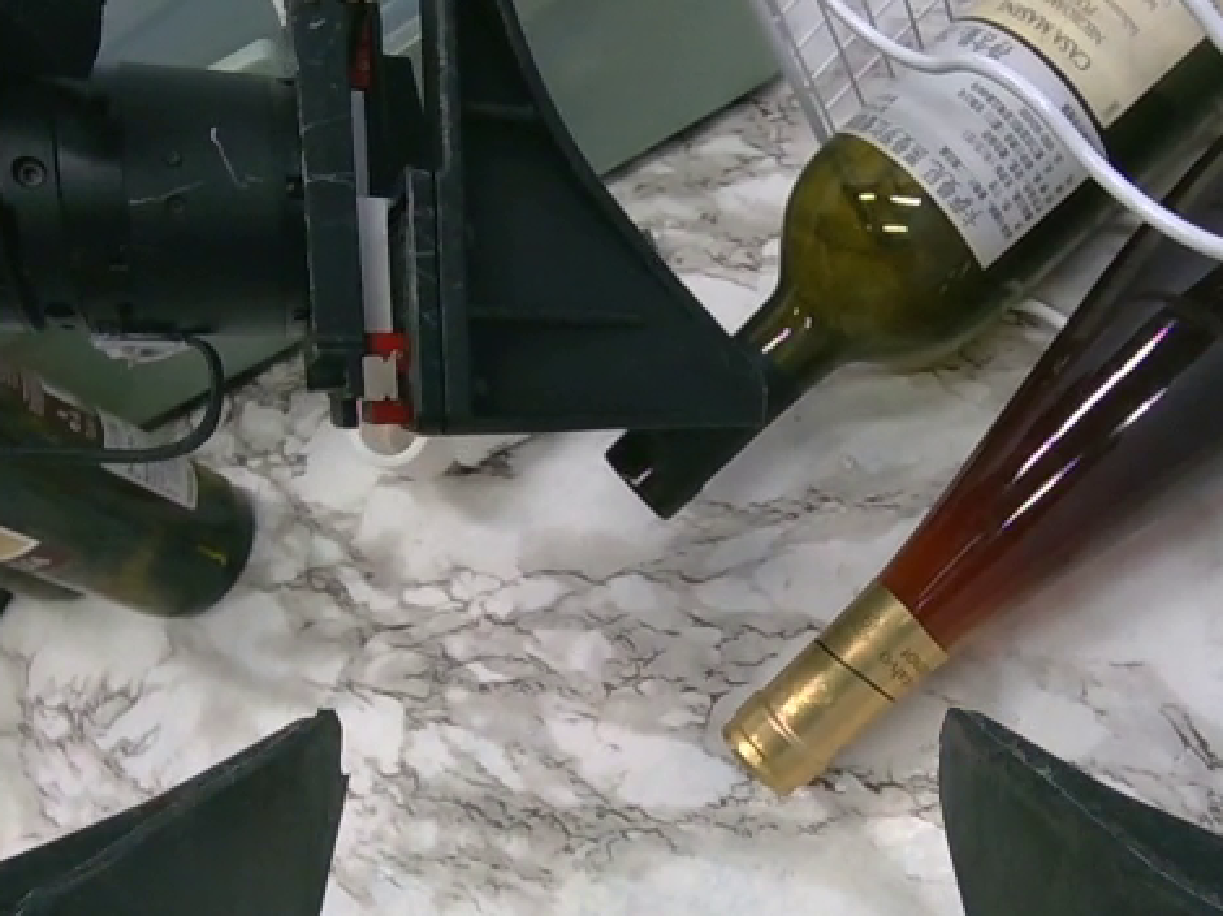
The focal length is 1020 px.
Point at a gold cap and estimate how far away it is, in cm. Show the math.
Position in the image: (792, 727)
Edge pixels: (749, 771), (915, 616)
Size in pixels = √((915 − 749)² + (771 − 616)²) = 227 px
Actual size ≈ 6.2 cm
Depth = focal length × actual size ÷ size in pixels = 1020 × 6.2 ÷ 227 = 27.9 cm
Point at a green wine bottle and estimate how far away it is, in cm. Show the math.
Position in the image: (139, 534)
Edge pixels: (2, 563), (61, 399)
Size in pixels = √((61 − 2)² + (563 − 399)²) = 174 px
Actual size ≈ 6.8 cm
Depth = focal length × actual size ÷ size in pixels = 1020 × 6.8 ÷ 174 = 39.9 cm
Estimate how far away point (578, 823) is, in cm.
34.9
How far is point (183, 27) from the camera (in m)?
0.351
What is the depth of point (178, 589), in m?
0.450
